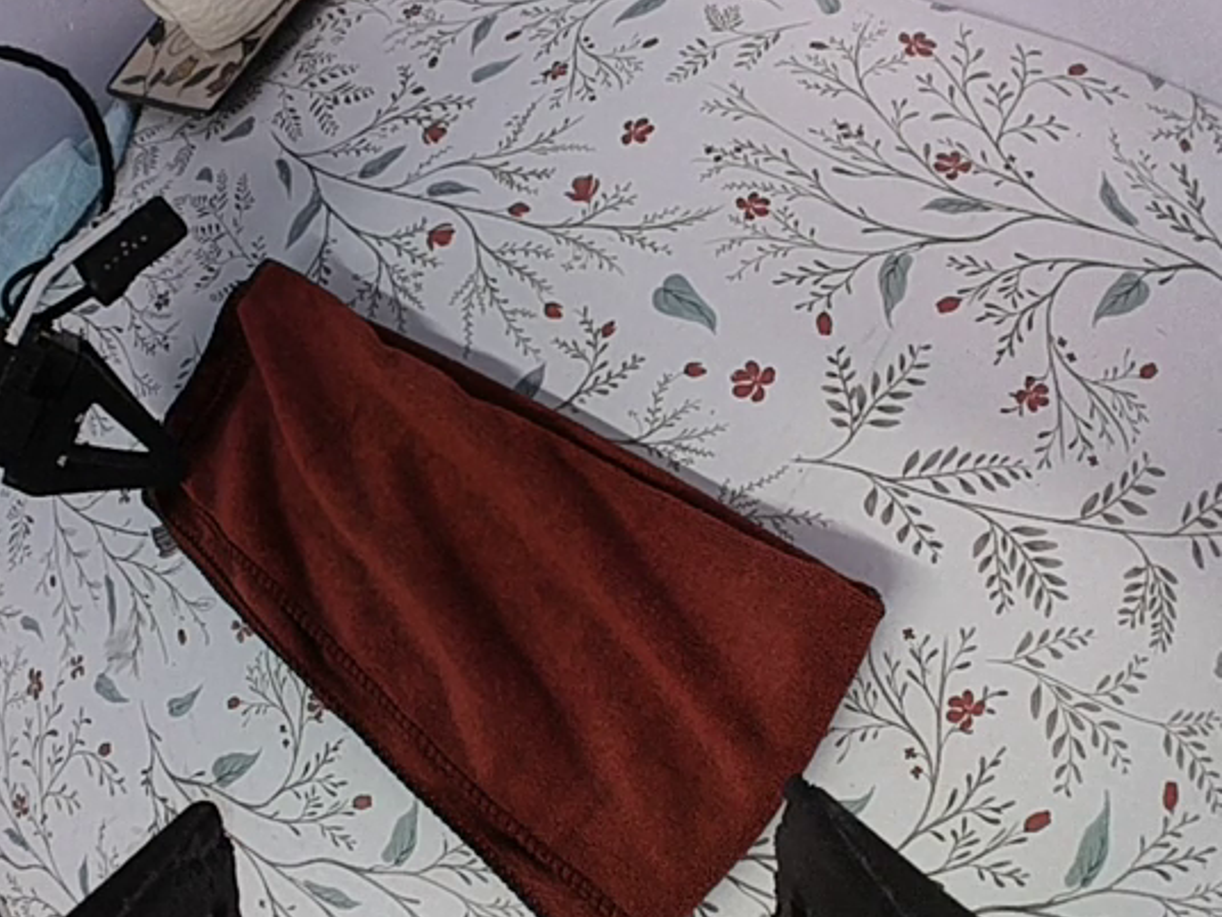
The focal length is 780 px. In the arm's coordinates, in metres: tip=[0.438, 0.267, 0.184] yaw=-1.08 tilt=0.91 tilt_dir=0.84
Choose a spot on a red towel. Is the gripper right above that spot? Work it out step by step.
Red towel: at (587, 660)
Going straight down, the gripper lands at: (705, 779)
Offset right in the image ≈ -0.039 m
Offset up in the image ≈ 0.045 m
Image right, in the arm's axes = (cos(yaw), sin(yaw)) = (cos(-1.08), sin(-1.08)) = (0.471, -0.882)
Image up, in the arm's axes = (-sin(yaw), cos(yaw)) = (0.882, 0.471)
Move = offset right × image right + offset up × image up = -0.039 × (0.471, -0.882) + 0.045 × (0.882, 0.471) = (0.021, 0.056) m
Goal = tip + move = (0.438, 0.267) + (0.021, 0.056) = (0.459, 0.323) m
Length of the move = √(0.021² + 0.056²) = 0.060 m
Lined up (within 0.02 m)? 0.060 ≥ 0.02, so no
